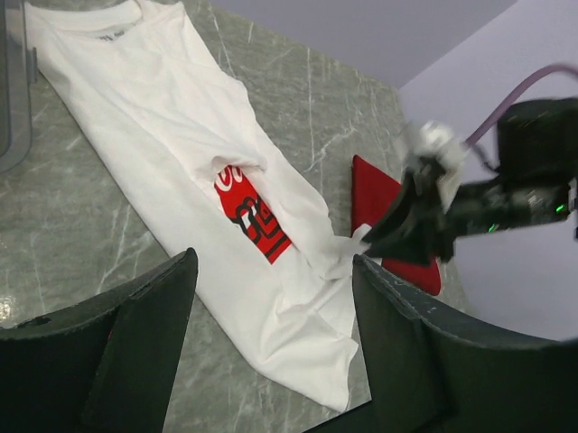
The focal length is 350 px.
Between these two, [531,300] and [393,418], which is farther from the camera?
[531,300]

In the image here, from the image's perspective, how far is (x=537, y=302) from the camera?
2.424 feet

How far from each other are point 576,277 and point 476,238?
0.201 metres

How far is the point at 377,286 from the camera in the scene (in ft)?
0.356

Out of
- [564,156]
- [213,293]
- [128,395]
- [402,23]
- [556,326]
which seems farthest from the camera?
[402,23]

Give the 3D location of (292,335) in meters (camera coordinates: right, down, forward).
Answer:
(0.006, 0.160, 0.486)

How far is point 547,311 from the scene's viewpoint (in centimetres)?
72.5

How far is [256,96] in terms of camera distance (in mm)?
615

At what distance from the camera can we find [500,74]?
2.640 ft

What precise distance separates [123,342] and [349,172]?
65.5cm

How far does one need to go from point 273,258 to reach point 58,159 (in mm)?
290

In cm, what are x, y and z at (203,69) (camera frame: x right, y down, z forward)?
(-13.4, -23.7, 56.0)

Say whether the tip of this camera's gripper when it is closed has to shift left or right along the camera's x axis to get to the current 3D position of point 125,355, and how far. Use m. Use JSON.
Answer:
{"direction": "left", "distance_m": 0.034}

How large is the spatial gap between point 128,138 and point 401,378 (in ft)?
1.419

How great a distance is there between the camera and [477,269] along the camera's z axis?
83.0 cm

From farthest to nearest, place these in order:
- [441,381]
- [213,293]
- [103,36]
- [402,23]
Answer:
[402,23], [103,36], [213,293], [441,381]

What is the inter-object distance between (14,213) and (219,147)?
0.252 m

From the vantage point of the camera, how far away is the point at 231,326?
435 millimetres

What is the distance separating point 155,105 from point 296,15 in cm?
39.4

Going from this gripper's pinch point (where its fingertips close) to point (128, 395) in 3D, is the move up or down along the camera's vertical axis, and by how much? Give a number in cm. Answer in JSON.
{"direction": "down", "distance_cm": 2.7}

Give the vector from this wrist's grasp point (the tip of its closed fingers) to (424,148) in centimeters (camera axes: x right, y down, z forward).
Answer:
(12.3, -7.8, 15.2)

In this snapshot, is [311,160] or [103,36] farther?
[311,160]

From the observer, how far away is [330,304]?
551mm

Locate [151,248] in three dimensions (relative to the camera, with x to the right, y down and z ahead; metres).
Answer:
(-0.159, 0.035, 0.410)

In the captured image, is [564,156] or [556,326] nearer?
[564,156]

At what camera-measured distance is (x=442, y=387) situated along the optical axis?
64 mm

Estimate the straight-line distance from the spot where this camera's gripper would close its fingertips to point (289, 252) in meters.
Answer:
0.387
